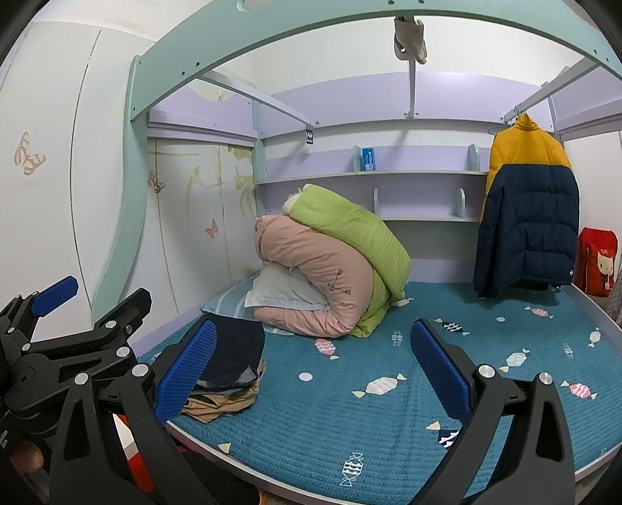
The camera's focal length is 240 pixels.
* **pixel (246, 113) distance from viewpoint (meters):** 1.280
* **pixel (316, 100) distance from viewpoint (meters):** 1.234
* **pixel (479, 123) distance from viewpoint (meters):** 0.946
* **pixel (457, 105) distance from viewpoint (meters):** 0.944
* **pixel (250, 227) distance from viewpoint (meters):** 1.450
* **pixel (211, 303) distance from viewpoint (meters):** 1.072
